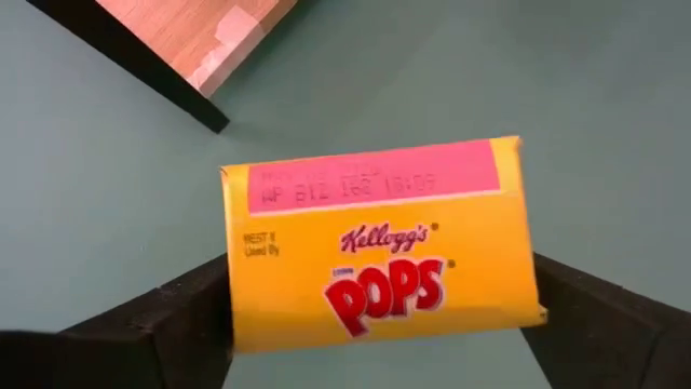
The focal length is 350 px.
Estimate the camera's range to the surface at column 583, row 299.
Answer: 2.9 inches.
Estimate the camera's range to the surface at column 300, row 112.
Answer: 8.0 inches.
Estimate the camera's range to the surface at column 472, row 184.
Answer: 2.9 inches.
